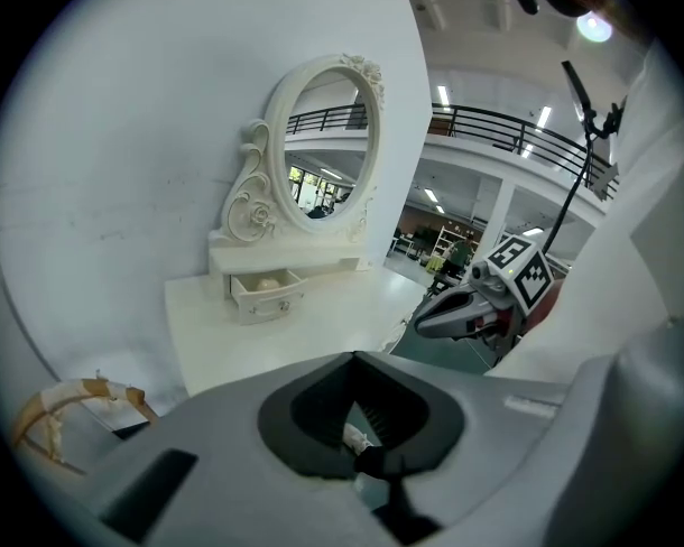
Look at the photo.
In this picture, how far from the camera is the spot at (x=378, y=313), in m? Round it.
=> Maybe 0.54 m.
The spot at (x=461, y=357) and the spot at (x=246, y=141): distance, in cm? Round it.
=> Roughly 246 cm in a straight line.
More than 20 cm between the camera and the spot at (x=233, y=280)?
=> Yep.
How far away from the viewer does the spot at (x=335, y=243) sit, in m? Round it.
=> Maybe 0.79 m.
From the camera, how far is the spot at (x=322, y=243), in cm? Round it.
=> 72 cm, roughly.
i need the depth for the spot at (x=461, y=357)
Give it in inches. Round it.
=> Estimated at 63 in.
